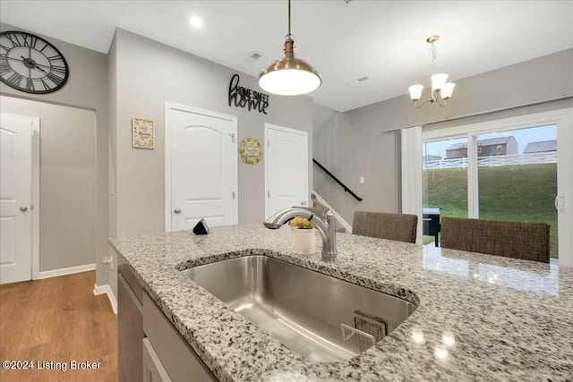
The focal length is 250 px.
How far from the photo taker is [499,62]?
2932 mm

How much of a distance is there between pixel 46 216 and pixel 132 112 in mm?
2240

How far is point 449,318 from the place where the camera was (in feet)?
1.75

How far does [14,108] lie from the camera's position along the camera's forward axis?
3.06 m

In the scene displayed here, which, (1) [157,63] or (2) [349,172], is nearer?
(1) [157,63]

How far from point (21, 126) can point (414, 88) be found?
15.0 feet

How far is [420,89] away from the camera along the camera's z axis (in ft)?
8.98

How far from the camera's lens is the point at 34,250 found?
317 centimetres

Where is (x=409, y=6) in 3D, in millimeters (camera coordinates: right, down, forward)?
(998, -1495, 2043)

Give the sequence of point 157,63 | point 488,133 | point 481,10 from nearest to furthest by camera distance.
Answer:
point 481,10 → point 157,63 → point 488,133

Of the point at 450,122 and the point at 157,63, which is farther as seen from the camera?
the point at 450,122

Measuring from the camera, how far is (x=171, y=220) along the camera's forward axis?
258 cm

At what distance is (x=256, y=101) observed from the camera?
10.7 ft

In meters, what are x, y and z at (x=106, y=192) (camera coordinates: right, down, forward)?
(-1.91, 0.02, 2.68)

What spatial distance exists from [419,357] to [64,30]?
3.38 meters

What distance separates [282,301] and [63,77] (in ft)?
9.64

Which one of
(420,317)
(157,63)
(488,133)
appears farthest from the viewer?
(488,133)

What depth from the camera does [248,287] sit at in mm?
1107

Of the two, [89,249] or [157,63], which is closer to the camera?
[157,63]

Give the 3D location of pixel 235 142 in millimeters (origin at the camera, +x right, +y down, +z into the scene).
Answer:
(-624, -586, 3053)

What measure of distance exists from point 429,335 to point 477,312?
188 mm

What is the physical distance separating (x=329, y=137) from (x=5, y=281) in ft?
16.7

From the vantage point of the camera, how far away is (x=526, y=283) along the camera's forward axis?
2.40 ft
